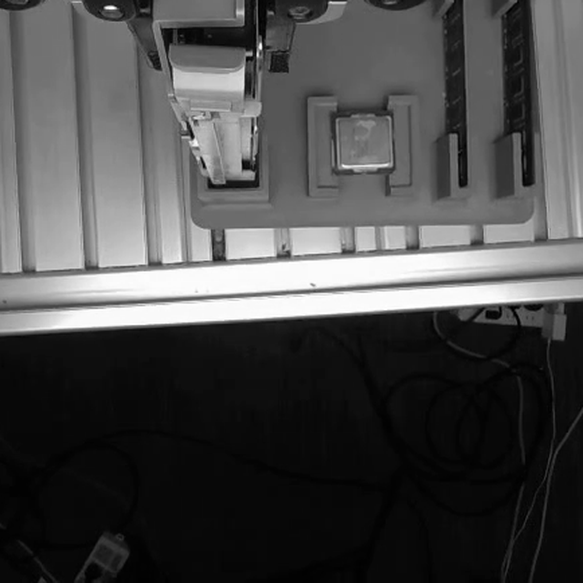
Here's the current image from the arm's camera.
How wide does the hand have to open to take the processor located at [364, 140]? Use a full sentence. Side to side, the width of the processor located at [364, 140] is about 3.6 centimeters.
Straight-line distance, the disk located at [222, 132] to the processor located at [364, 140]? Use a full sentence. The straight-line distance between the disk located at [222, 132] and the processor located at [364, 140] is 16.3 centimeters.
